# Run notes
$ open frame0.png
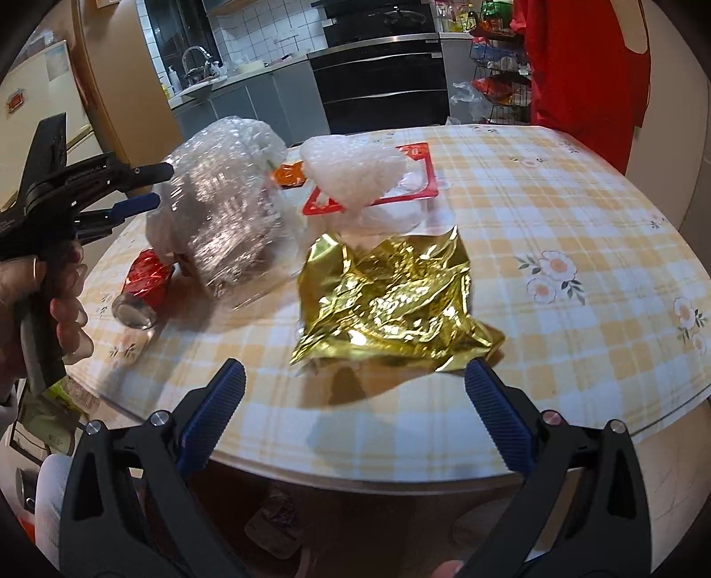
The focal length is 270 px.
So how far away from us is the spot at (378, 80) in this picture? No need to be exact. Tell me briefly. Estimated at 1487 mm.
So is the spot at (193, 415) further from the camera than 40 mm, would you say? yes
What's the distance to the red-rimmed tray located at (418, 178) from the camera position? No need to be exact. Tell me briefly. The depth is 239 mm.
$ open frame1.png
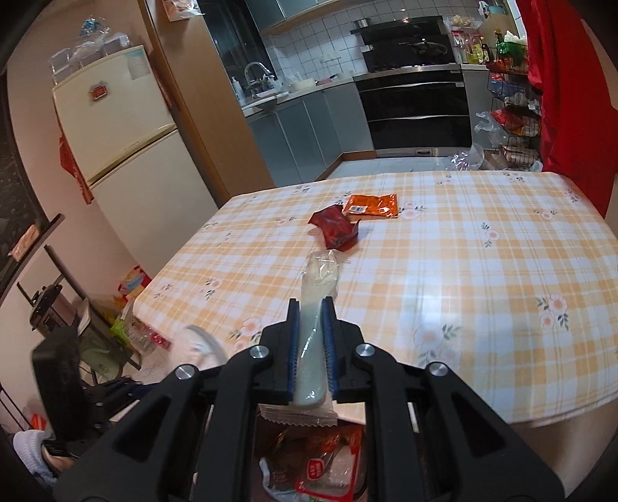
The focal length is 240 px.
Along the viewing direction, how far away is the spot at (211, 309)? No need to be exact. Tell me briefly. Around 425 mm.
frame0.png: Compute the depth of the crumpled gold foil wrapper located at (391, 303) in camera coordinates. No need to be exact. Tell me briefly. Its depth is about 192 mm.
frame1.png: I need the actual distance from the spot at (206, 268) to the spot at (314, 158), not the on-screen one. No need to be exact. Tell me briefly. About 1488 mm, straight-line.
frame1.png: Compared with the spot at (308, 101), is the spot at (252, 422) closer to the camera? yes
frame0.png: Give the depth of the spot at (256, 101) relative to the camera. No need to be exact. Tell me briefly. Roughly 1442 mm from the viewpoint.
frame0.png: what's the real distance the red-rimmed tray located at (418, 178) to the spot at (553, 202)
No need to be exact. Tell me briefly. Approximately 175 mm.
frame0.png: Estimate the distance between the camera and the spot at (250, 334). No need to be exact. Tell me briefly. The spot at (250, 334) sits about 217 mm away.
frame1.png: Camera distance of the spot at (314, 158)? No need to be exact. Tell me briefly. Its depth is about 1797 mm.
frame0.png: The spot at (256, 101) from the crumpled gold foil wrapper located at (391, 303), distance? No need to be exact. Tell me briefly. 1893 mm
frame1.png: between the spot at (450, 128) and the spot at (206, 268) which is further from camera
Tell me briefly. The spot at (450, 128) lies farther out.
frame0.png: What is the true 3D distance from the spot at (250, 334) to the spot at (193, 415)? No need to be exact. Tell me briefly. Roughly 155 mm.
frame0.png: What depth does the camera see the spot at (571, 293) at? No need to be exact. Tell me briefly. The camera is 172 mm from the spot at (571, 293).
